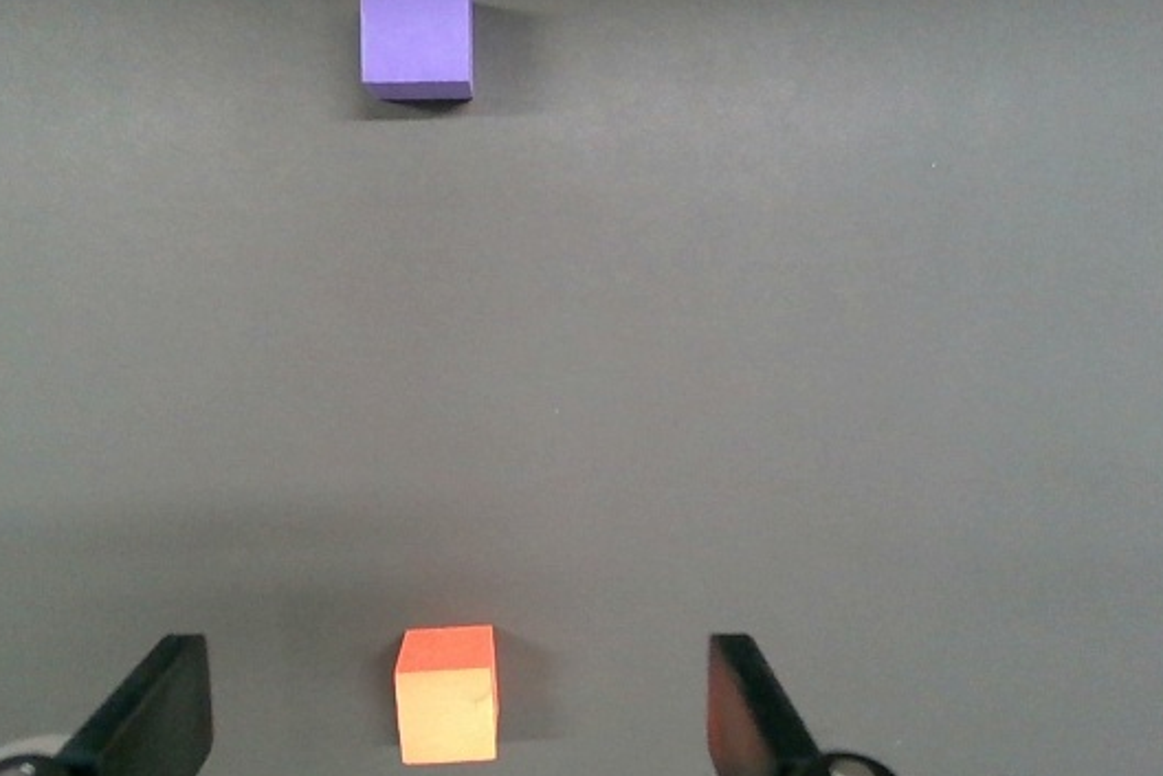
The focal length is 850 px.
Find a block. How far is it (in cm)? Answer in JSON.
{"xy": [416, 14], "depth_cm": 49.8}
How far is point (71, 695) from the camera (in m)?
0.601
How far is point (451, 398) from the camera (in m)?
0.572
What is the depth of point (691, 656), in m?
0.597
